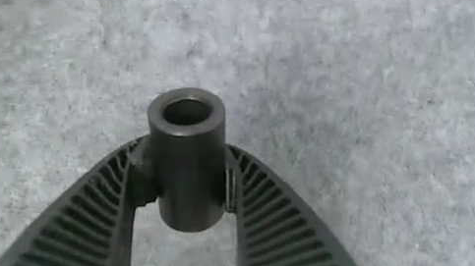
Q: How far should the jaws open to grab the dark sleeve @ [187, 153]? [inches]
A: Somewhere near 1.0 inches.
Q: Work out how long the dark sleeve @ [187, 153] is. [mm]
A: It's 41 millimetres long.
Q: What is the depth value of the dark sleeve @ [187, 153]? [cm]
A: It's roughly 11.2 centimetres from the lens.
